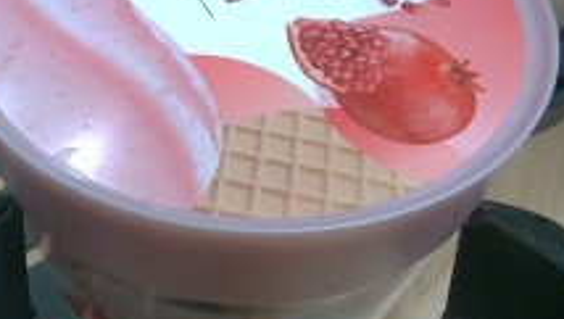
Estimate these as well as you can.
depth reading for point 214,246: 0.063 m
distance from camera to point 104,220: 0.064 m
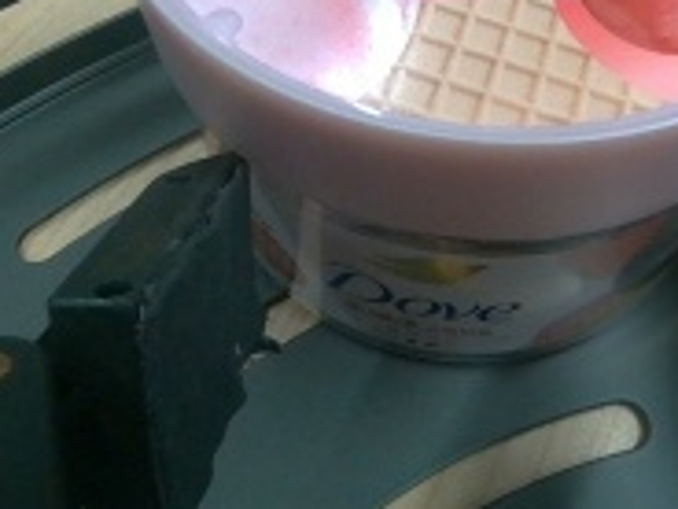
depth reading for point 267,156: 0.081 m
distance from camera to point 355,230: 0.083 m
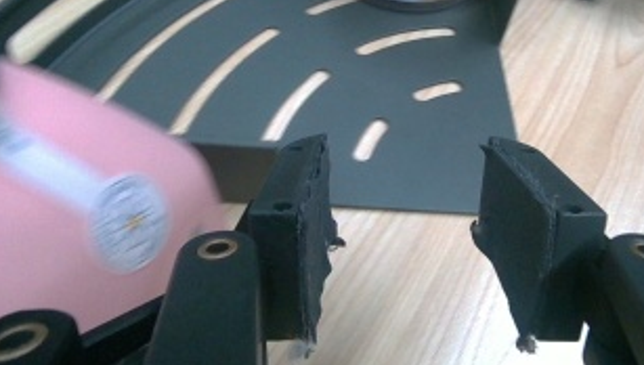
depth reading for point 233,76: 0.222 m
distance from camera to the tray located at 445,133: 0.202 m
